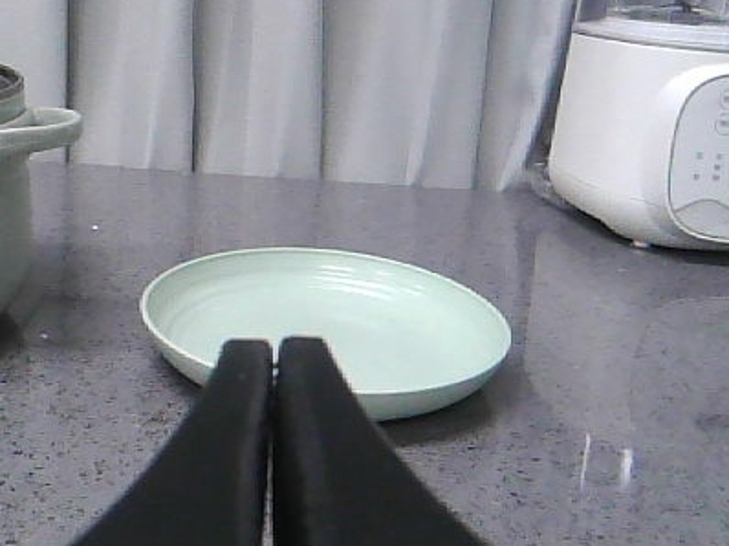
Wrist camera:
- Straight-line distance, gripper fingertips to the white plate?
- ~39.5 cm
